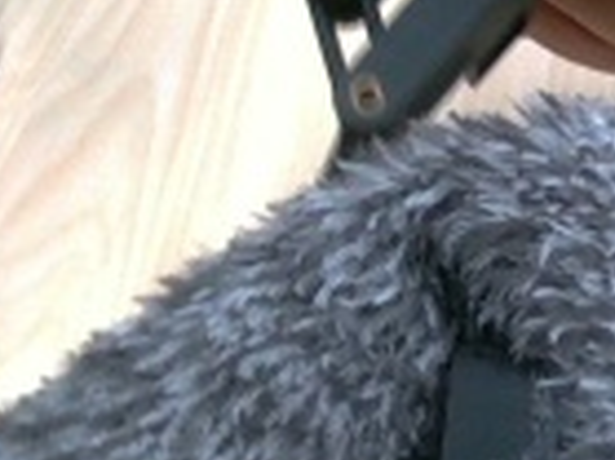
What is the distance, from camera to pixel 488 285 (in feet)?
0.271

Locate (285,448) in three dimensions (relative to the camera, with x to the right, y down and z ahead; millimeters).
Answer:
(-2, 18, 80)

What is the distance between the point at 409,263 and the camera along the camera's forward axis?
8.5 cm

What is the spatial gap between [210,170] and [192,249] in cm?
3.0

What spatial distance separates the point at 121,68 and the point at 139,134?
0.031 m

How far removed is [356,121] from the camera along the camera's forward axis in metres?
0.148

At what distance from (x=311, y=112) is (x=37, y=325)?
0.106 m

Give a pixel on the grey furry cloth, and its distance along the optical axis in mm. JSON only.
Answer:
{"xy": [241, 453], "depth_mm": 80}

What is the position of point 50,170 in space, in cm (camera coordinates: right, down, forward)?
(-7.4, -1.7, 31.5)

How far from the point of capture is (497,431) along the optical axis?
0.240ft

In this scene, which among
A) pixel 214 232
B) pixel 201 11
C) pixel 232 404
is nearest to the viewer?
pixel 232 404

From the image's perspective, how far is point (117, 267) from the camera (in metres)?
0.290

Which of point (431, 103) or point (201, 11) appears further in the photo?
point (201, 11)

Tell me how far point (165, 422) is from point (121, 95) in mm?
262

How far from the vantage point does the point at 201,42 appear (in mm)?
346

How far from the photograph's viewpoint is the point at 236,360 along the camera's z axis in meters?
0.081

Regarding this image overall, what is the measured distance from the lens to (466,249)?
84 mm
